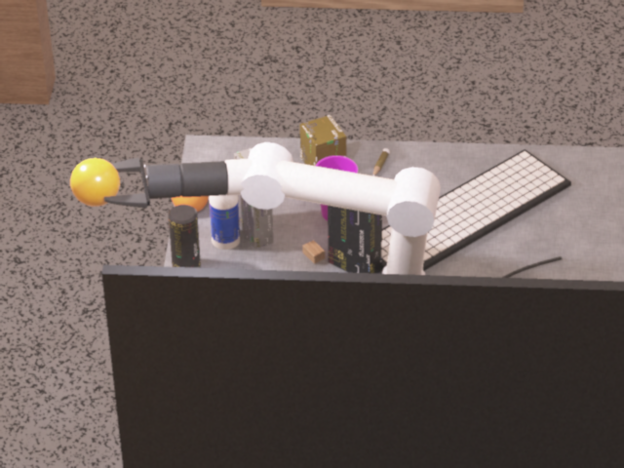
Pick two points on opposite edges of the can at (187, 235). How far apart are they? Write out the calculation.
True size ≈ 5.1 cm
Opposite edges: (170, 237), (198, 235)
Apparent size = √((198 - 170)² + (237 - 235)²) = 28 px
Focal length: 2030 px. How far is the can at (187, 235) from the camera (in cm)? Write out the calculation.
Depth = focal length × true size / apparent size = 2030 × 5.1 / 28 = 369.8 cm
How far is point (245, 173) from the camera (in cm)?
346.5
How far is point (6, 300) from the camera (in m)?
4.850
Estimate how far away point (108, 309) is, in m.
3.134
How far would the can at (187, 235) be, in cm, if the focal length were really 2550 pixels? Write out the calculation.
Depth = focal length × true size / apparent size = 2550 × 5.1 / 28 = 464.5 cm
